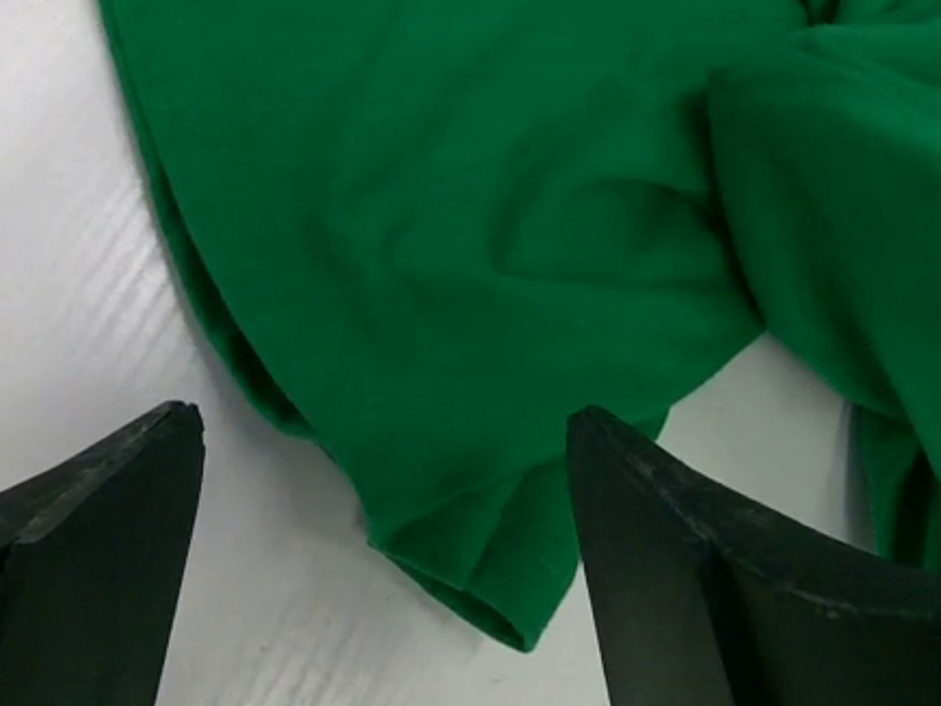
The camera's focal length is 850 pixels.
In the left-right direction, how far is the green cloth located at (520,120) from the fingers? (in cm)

I'd say 3.3 centimeters right.

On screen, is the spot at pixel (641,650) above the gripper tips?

No.

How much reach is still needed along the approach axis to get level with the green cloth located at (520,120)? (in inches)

Around 3.8 inches forward.

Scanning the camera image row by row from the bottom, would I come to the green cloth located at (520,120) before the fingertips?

No.

